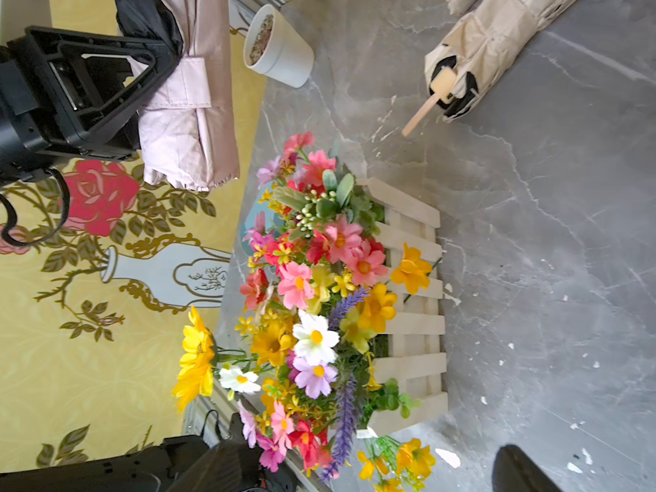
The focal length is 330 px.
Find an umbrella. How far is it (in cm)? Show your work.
Pixel: (524, 2)
Opposite edges: (477, 5), (521, 48)
Size in the image = sqrt((521 - 477)^2 + (48 - 5)^2) = 62 px
True size ≈ 5.5 cm
Distance = focal length * true size / size in the image = 330 * 5.5 / 62 = 29.3 cm
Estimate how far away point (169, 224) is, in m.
0.62
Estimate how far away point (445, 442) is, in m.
0.33
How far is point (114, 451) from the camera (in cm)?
62.5
